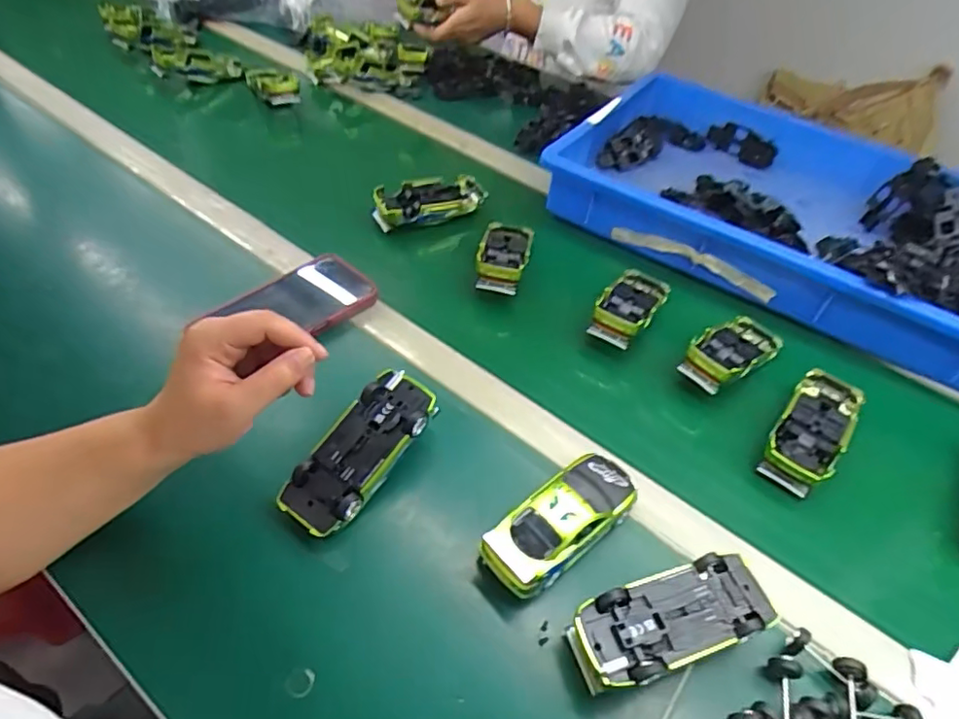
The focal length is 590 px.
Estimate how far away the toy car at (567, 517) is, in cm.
43.2
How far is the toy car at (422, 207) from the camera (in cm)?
71.0
